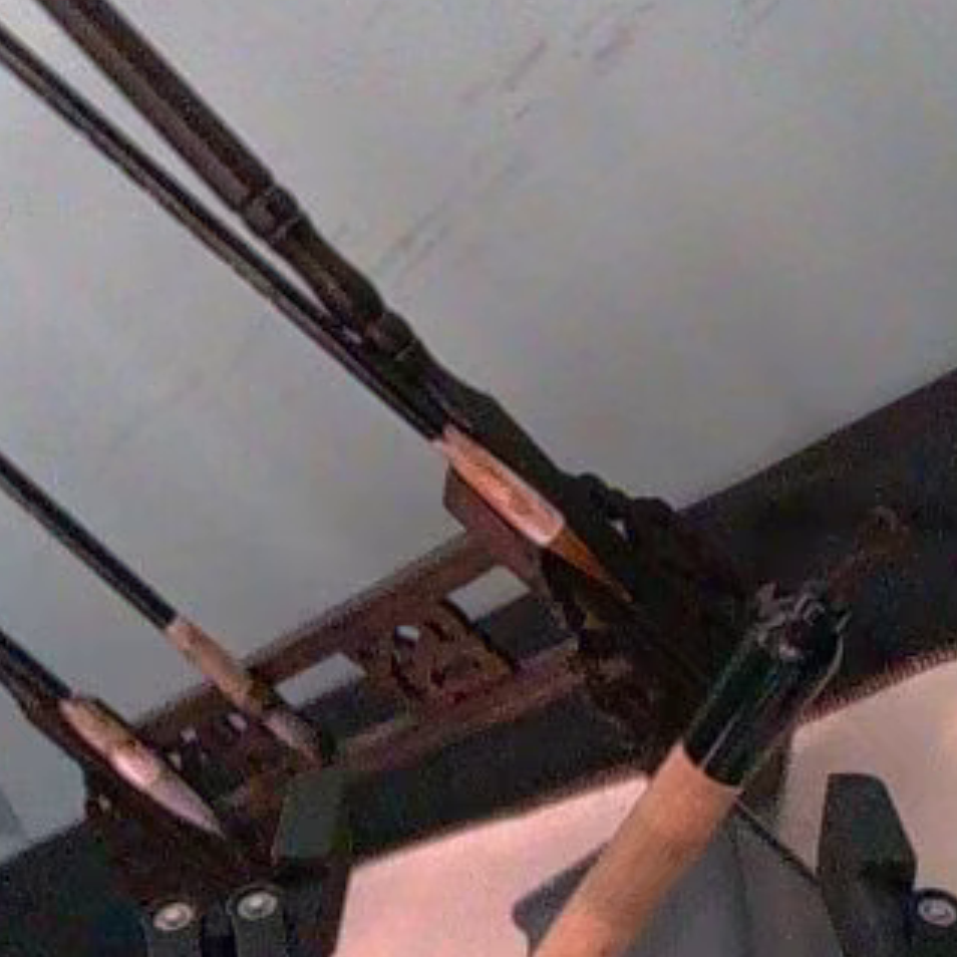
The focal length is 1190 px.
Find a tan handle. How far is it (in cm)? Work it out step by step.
Location: (681, 808)
Opposite edges: (572, 893), (637, 938)
Size in the image = √((637 − 572)² + (938 − 893)²) = 79 px
Actual size ≈ 1.4 cm
Depth = focal length × actual size / size in the image = 1190 × 1.4 / 79 = 21.1 cm
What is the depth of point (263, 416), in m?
0.553
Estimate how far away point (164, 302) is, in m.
0.530
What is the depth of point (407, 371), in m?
0.288
